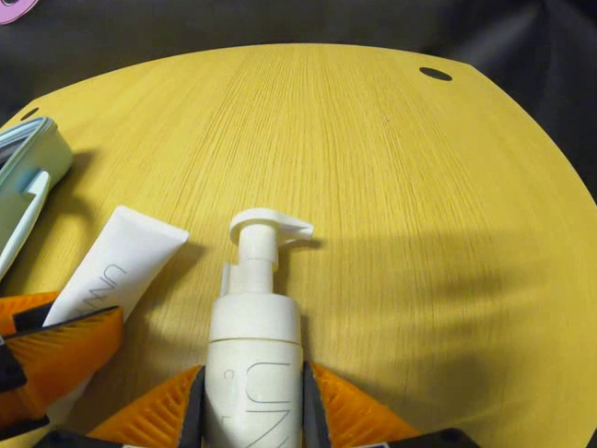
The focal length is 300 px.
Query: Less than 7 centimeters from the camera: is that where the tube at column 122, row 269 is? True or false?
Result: False
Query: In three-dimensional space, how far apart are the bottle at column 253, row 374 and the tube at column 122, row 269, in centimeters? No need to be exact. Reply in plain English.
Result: The distance of the bottle at column 253, row 374 from the tube at column 122, row 269 is about 10 centimeters.
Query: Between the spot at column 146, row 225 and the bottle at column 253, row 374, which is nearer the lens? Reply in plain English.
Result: Checking the bottle at column 253, row 374 against the spot at column 146, row 225, the one with less depth is the bottle at column 253, row 374.
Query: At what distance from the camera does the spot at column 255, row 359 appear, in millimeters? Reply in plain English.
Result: Relative to the camera, the spot at column 255, row 359 sits at a depth of 108 millimeters.
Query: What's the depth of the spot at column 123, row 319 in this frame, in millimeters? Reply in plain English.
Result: The estimated depth of the spot at column 123, row 319 from the camera is 142 millimeters.
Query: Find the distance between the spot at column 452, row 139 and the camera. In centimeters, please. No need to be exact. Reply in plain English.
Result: In this image, the depth of the spot at column 452, row 139 is roughly 27 centimeters.
